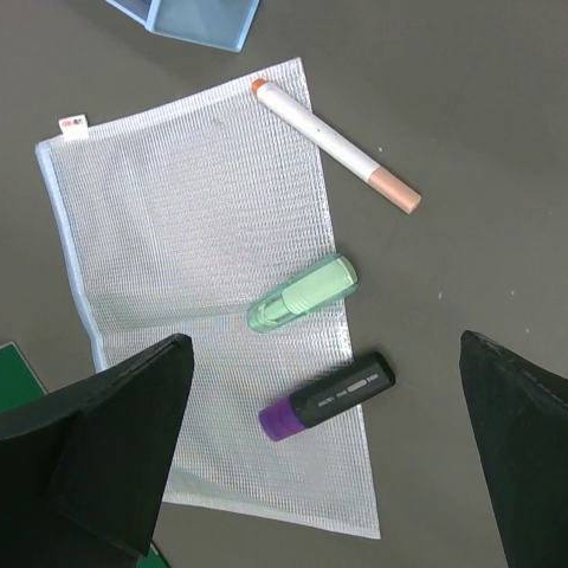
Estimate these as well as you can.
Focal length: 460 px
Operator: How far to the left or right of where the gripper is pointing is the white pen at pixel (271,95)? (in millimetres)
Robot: Left by 32 mm
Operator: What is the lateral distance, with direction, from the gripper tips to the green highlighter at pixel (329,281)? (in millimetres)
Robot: Right by 3 mm
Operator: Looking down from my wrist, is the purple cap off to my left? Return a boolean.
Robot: True
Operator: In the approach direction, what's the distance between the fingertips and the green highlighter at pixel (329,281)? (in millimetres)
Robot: 104 mm
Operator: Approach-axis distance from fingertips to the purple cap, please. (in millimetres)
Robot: 54 mm
